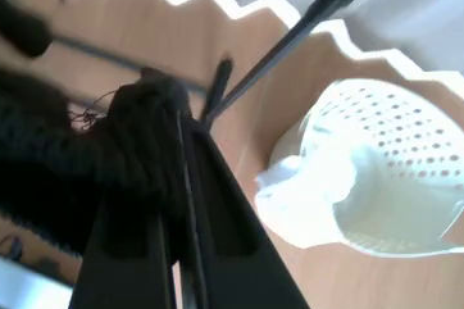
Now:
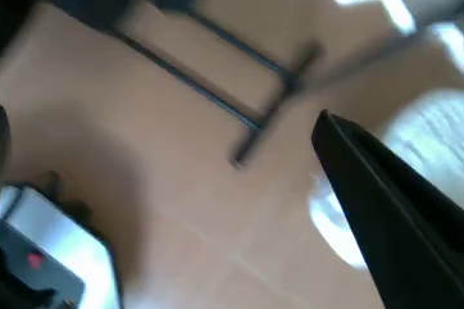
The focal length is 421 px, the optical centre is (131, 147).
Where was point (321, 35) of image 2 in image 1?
[229, 51]
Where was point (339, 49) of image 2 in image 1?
[244, 59]
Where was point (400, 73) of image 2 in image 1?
[302, 70]
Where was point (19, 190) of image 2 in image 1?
out of view
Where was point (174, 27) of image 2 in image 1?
[97, 72]
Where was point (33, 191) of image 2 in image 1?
out of view
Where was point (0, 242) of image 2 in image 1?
out of view
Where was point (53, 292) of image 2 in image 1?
out of view
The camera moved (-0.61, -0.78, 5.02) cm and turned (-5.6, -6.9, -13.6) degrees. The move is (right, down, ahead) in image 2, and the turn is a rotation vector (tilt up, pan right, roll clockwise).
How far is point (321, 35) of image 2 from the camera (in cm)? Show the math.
Same point in image 1: (229, 51)
Lens distortion: small
With the camera's turn undone = (229, 51) rotated by (5.6, 6.9, 13.6) degrees = (314, 36)
Disparity in x = 314 − 321 = -7 px, too small to triangulate
Depth ≈ 115.8 cm
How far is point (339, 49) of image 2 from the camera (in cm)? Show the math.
Same point in image 1: (244, 59)
Lens distortion: small
With the camera's turn undone = (244, 59) rotated by (5.6, 6.9, 13.6) degrees = (328, 48)
Disparity in x = 328 − 339 = -11 px
Pixels from centre = 328 − 131 = 197 px
Depth = (focal length × move right − pixels from centre × move ahead) ÷ disparity = (421 × (-0.61) − 197 × 5.02) ÷ (-11) = (-256.81 − 988.94) ÷ (-11) = -1245.75 ÷ (-11) = 113.2 cm
